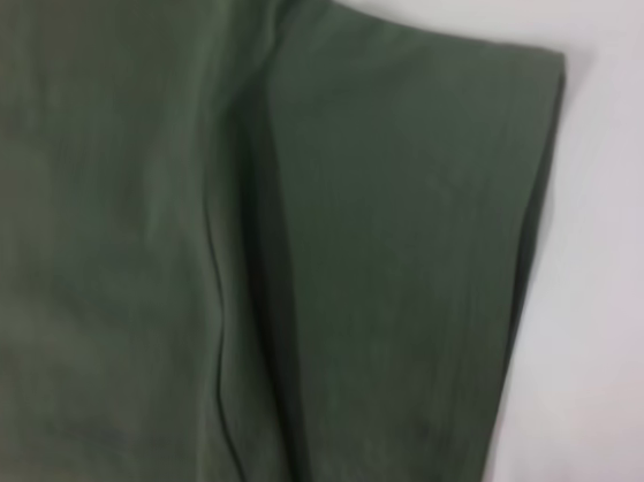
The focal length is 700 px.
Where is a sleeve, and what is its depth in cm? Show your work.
Position in the image: (402, 140)
Edge pixels: (249, 253), (520, 305)
Apparent size = √((520 − 249)² + (305 − 253)²) = 276 px
Actual size ≈ 9.8 cm
Distance from the camera = focal length × actual size / apparent size = 700 × 9.8 / 276 = 24.9 cm
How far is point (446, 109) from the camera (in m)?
0.23
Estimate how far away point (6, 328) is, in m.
0.32
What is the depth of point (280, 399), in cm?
25.3
